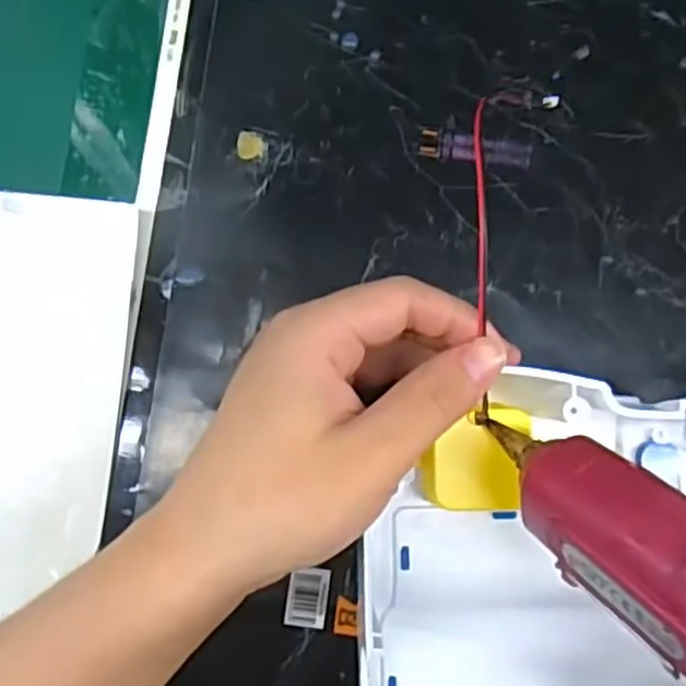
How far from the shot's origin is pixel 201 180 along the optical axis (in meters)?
0.317

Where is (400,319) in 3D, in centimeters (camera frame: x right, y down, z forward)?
(1.8, -0.8, 24.7)

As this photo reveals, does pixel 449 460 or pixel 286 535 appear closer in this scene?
pixel 286 535

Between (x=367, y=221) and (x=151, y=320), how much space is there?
10.0cm

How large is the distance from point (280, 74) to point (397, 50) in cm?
5.2

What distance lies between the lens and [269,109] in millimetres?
324

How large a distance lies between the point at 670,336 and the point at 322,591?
0.591ft

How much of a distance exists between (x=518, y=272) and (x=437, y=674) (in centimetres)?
16.5

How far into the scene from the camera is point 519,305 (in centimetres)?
32.6

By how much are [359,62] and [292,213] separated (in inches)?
2.86

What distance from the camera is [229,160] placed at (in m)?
0.320

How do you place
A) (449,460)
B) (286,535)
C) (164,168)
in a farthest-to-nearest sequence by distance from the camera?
(164,168) → (449,460) → (286,535)

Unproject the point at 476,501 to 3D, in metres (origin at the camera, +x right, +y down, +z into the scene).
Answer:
(0.046, 0.056, 0.271)

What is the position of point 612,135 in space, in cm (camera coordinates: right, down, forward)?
(11.6, -9.0, 33.5)

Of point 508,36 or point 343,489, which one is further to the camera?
point 508,36

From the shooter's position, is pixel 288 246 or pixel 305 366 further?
pixel 288 246

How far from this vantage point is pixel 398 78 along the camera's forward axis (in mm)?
330

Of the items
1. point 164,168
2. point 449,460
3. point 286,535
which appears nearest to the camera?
point 286,535

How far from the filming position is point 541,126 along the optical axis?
1.089 feet

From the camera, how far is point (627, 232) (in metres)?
0.331

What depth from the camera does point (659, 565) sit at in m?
0.202

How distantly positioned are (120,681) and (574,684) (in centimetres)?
17.4

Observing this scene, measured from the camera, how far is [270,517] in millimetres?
224
